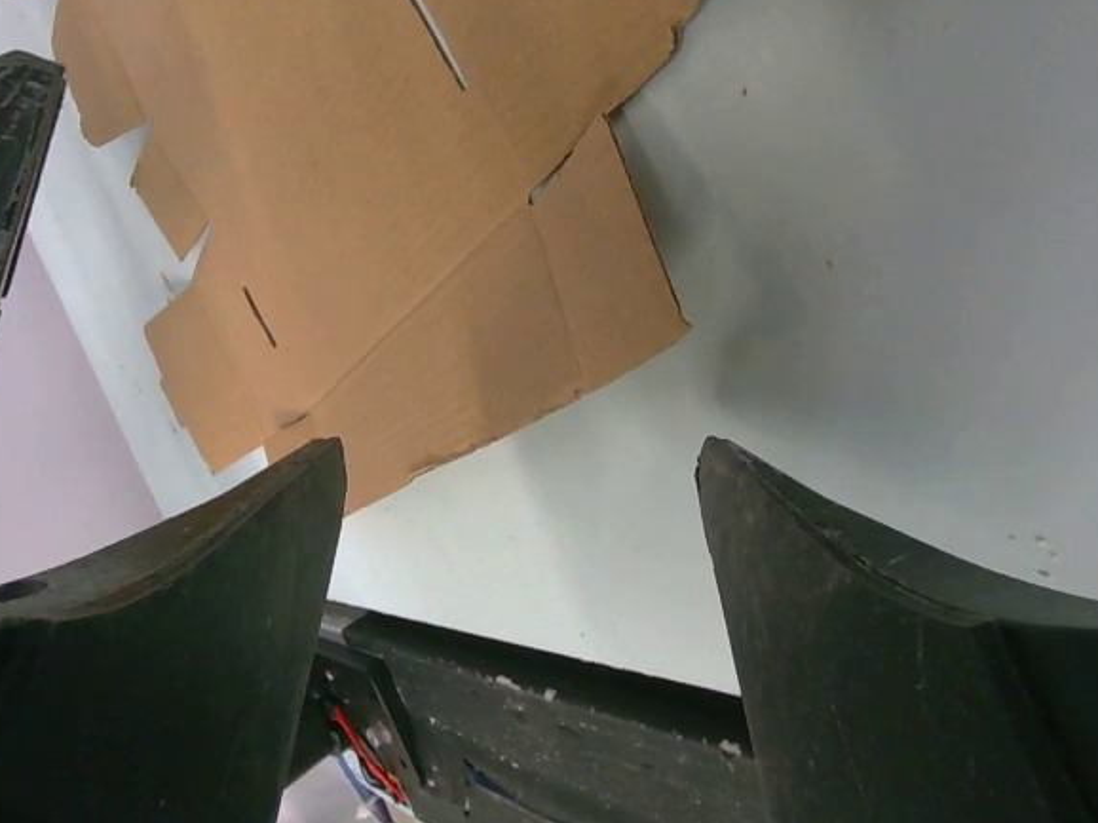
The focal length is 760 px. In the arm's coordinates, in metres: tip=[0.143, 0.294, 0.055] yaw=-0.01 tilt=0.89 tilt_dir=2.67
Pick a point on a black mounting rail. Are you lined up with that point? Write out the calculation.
Black mounting rail: at (557, 711)
Spot straight below the gripper: (650, 381)
Error right in the picture ≈ -0.022 m
Error up in the picture ≈ -0.137 m
Picture right, in the arm's axes = (cos(yaw), sin(yaw)) = (cos(-0.01), sin(-0.01)) = (1.000, -0.010)
Picture up, in the arm's axes = (-sin(yaw), cos(yaw)) = (0.010, 1.000)
Move = error right · picture right + error up · picture up = -0.022 · (1.000, -0.010) + (-0.137) · (0.010, 1.000) = (-0.023, -0.137) m
Target = tip + move = (0.143, 0.294) + (-0.023, -0.137) = (0.120, 0.157) m
Distance to move = √((-0.023)² + (-0.137)²) = 0.139 m
Lined up (within 0.02 m)? 0.139 ≥ 0.02, so no
